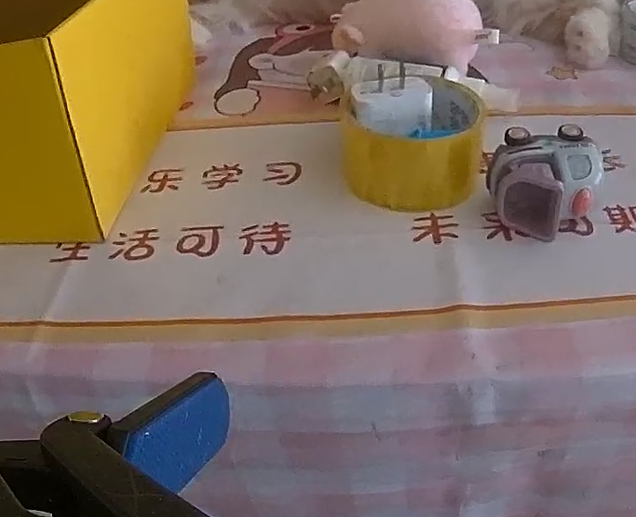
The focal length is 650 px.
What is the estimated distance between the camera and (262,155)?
408mm

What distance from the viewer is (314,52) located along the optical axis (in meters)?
0.54

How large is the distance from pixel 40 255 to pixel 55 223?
0.02 metres

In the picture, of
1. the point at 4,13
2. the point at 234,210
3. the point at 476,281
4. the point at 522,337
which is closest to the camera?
the point at 522,337

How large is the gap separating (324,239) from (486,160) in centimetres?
11.7

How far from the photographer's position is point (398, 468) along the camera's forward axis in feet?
0.94

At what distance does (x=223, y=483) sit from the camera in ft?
1.01

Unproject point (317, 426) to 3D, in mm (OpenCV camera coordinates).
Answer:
(-2, 71, 275)

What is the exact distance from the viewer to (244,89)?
49.0 cm

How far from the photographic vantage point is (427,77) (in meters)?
0.39

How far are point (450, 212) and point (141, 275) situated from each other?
16.4cm

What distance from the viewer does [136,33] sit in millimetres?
375

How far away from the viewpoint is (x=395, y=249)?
0.32 meters

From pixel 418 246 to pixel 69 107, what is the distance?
0.19m

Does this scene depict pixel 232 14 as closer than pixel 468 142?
No

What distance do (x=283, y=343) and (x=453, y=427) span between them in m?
0.08

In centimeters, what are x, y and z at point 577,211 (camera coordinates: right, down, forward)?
(12.9, -2.3, 31.1)

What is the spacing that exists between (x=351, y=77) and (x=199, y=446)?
355 mm

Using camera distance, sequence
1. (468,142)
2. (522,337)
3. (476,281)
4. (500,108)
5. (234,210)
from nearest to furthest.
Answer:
1. (522,337)
2. (476,281)
3. (468,142)
4. (234,210)
5. (500,108)

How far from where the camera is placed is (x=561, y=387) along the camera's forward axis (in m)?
0.26

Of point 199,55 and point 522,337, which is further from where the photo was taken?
point 199,55

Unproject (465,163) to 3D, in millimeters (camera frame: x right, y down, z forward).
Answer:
(77, -50, 339)

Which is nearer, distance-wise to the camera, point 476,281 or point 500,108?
point 476,281
